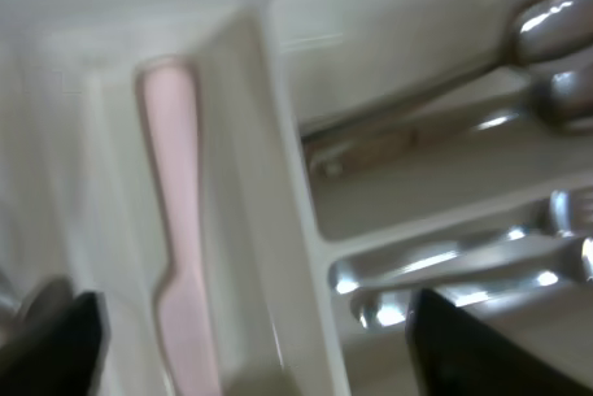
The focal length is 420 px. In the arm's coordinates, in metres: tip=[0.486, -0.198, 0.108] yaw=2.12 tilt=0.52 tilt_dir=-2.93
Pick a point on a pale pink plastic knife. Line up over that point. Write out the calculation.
Pale pink plastic knife: at (174, 227)
Where the gripper would land: (215, 239)
Gap right in the picture ≈ -0.020 m
Gap up in the picture ≈ 0.006 m
Picture right, in the arm's axes = (cos(yaw), sin(yaw)) = (cos(2.12), sin(2.12)) = (-0.522, 0.853)
Picture up, in the arm's axes = (-sin(yaw), cos(yaw)) = (-0.853, -0.522)
Move = gap right × picture right + gap up × picture up = -0.020 × (-0.522, 0.853) + 0.006 × (-0.853, -0.522) = (0.005, -0.020) m
Goal = tip + move = (0.486, -0.198) + (0.005, -0.020) = (0.491, -0.218) m
Length of the move = √(0.005² + (-0.020)²) = 0.021 m
Lined up before the move (within 0.02 m)? 0.021 ≥ 0.02, so no
